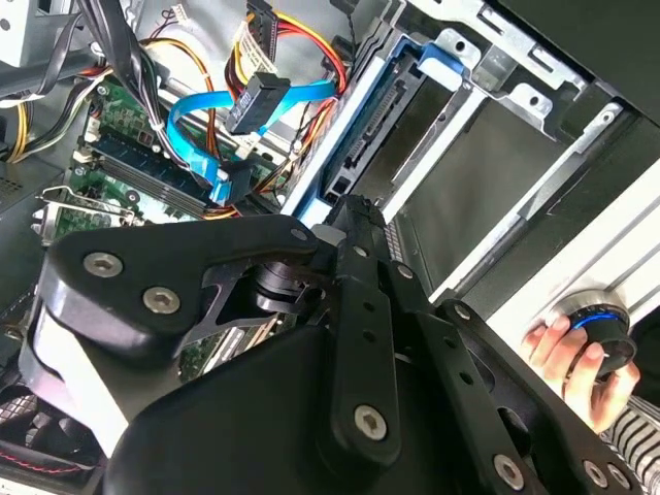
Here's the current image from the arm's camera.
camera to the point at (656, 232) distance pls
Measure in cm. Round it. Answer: 36 cm or so.
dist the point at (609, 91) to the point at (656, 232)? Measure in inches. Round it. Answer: Best guess: 12 in.
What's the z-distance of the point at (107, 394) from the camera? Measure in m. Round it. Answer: I'd say 0.06 m.
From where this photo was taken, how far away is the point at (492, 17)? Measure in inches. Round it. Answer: About 5 in.
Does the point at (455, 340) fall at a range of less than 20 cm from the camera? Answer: yes
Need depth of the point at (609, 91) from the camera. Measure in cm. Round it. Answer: It's roughly 14 cm from the lens.
